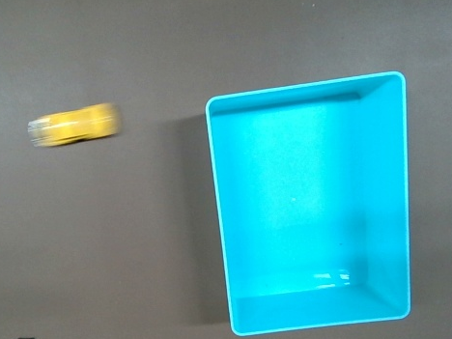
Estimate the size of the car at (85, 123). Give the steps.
Real size ≈ 14.2 cm
Edges: (29, 135), (118, 117)
Size in pixels = √((118 - 29)² + (135 - 117)²) = 91 px
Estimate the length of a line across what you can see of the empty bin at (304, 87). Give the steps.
Real size ≈ 25.7 cm
Edges: (218, 215), (408, 194)
Size in pixels = √((408 - 218)² + (215 - 194)²) = 191 px
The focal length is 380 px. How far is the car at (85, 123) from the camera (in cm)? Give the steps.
Distance = focal length × real size / size in pixels = 380 × 14.2 / 91 = 59.3 cm
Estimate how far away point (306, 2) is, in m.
0.528
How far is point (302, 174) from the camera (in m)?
0.570
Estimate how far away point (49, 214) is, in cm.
59.9
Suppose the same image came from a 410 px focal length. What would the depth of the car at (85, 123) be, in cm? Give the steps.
Distance = focal length × real size / size in pixels = 410 × 14.2 / 91 = 64.0 cm
